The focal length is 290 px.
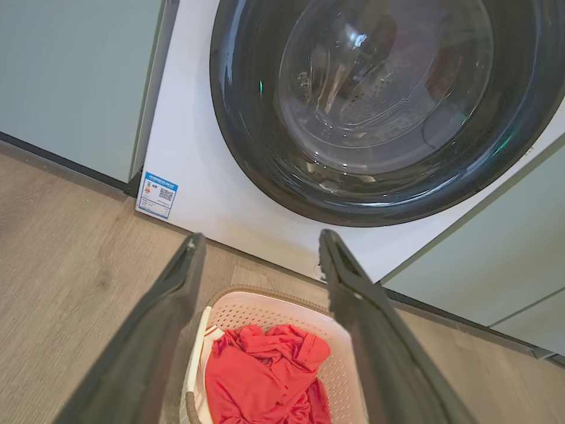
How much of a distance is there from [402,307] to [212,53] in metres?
0.843

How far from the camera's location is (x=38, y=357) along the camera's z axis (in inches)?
16.12

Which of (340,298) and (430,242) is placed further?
(430,242)

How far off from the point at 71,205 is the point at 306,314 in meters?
0.547

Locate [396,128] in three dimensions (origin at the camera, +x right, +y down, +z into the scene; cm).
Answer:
(19.1, -14.1, 48.6)

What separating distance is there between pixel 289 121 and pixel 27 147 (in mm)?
554

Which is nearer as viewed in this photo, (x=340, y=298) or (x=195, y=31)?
(x=340, y=298)

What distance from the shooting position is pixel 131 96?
464 mm

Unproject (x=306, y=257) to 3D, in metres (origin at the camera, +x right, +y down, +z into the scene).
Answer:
(0.056, 0.107, 0.690)

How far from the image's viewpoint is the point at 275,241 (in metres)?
0.661

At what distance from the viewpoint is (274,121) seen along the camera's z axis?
46.9 centimetres

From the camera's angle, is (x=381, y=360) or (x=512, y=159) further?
(x=512, y=159)

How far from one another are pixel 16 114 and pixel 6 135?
0.096 metres

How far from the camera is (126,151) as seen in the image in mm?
542

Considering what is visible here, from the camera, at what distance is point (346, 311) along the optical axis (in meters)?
0.083

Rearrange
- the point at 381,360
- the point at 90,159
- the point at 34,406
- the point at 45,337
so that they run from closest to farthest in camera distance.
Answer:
the point at 381,360 < the point at 34,406 < the point at 45,337 < the point at 90,159

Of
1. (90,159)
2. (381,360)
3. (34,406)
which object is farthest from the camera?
(90,159)

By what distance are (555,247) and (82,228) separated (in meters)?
1.034

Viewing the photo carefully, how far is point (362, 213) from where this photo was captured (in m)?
0.536

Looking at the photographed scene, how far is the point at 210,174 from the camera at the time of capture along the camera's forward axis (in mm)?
549

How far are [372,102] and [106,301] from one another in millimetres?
576

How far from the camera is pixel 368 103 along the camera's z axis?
46.4 cm

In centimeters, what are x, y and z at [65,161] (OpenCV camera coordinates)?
(-45.6, -10.7, 57.5)
